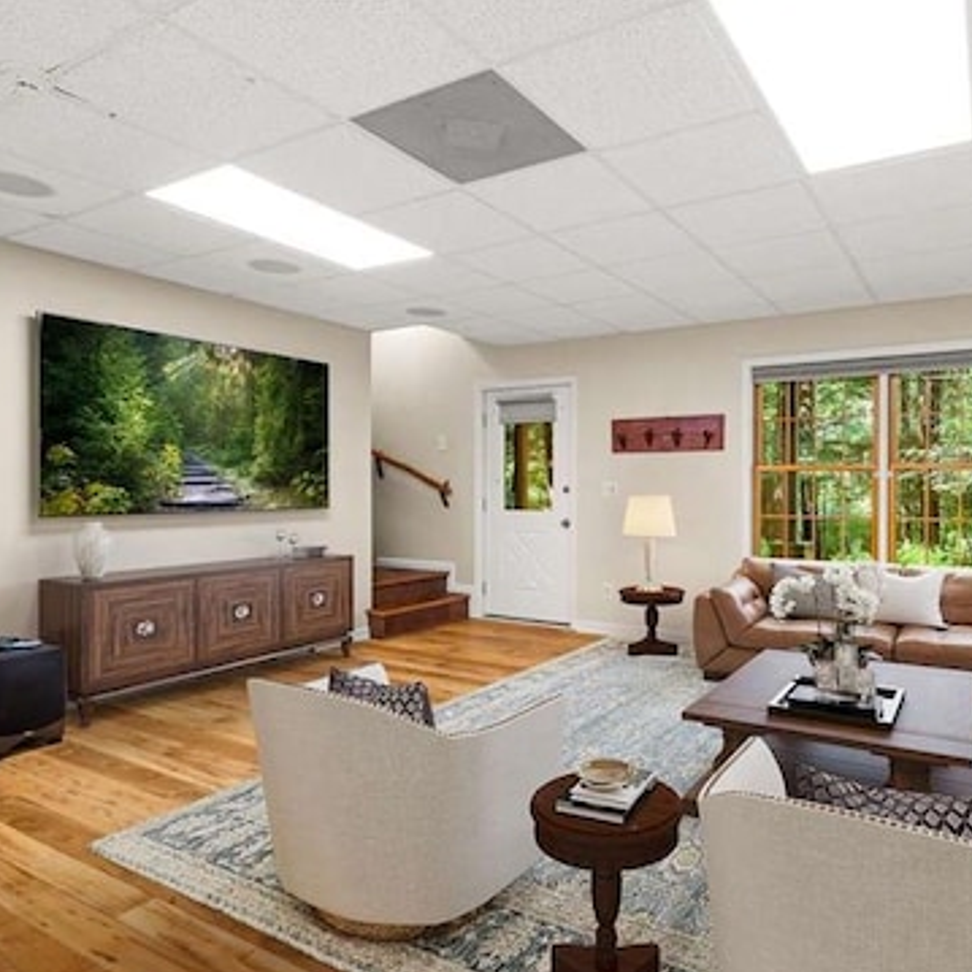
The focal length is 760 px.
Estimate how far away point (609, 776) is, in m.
1.887
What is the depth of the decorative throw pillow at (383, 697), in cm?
242.6
